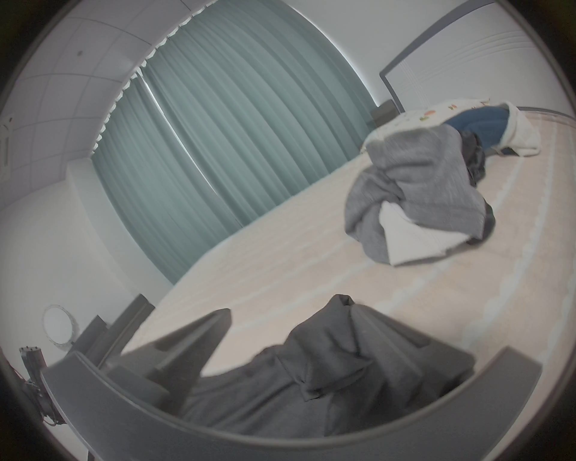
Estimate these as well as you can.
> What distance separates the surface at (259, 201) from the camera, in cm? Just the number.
144.4
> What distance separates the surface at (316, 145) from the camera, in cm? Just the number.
122.2
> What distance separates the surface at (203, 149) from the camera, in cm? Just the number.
125.8
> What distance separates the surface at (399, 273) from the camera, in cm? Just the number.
15.5
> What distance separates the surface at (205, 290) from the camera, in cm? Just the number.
49.4
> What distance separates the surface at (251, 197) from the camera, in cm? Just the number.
143.3
